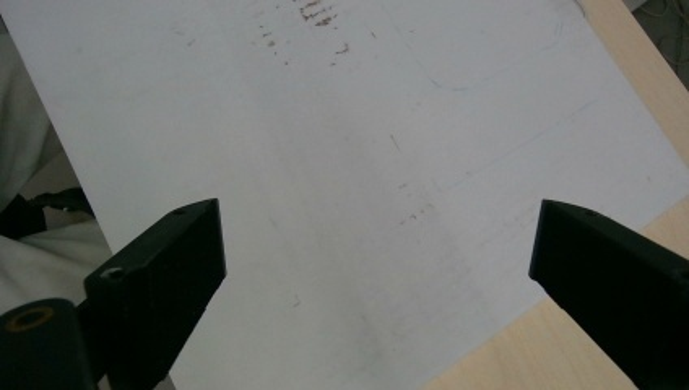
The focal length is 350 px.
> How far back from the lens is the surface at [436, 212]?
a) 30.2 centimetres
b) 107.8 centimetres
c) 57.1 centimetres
a
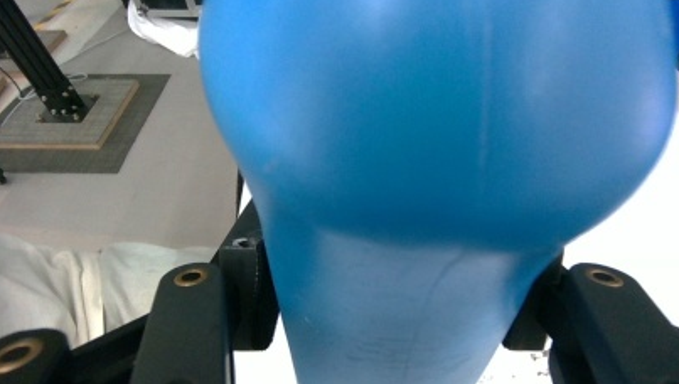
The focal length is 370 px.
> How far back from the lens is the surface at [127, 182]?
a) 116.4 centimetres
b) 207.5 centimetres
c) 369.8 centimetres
a
